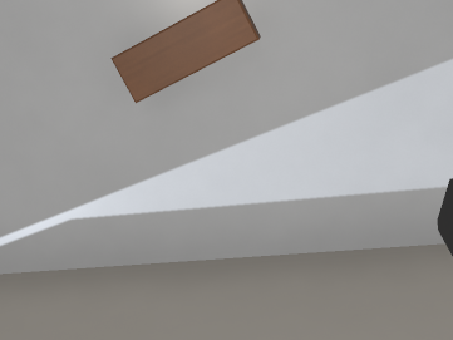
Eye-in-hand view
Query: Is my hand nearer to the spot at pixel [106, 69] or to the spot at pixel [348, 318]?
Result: The spot at pixel [348, 318].
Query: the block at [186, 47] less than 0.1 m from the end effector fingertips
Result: No.
